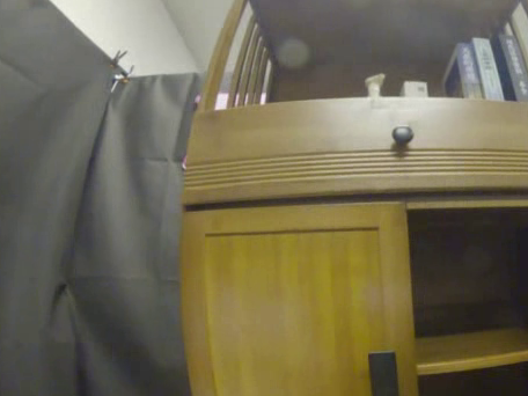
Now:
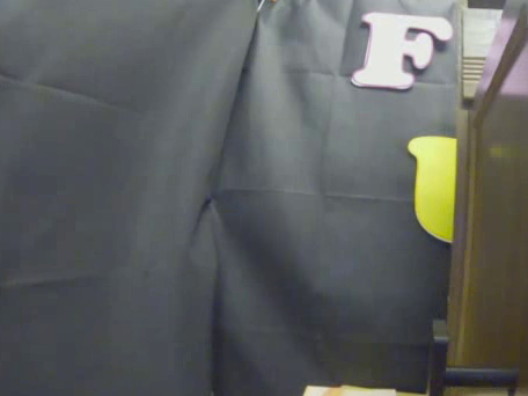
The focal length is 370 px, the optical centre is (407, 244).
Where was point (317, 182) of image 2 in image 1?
[151, 264]
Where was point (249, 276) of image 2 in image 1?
[103, 352]
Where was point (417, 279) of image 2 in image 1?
hidden
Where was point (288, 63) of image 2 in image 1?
[129, 150]
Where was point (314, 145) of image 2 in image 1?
[147, 229]
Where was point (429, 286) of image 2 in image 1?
hidden
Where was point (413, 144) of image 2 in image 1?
hidden
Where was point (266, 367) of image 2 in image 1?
out of view
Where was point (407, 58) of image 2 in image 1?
hidden
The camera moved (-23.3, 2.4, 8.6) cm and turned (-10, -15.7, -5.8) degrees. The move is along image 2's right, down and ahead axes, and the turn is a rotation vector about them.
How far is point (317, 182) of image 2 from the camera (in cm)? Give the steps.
Match in image 1: (151, 264)
Lens distortion: too large to triangulate
Depth ≈ 97.9 cm
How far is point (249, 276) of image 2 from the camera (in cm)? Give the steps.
Match in image 1: (103, 352)
Lens distortion: too large to triangulate
Depth ≈ 92.6 cm
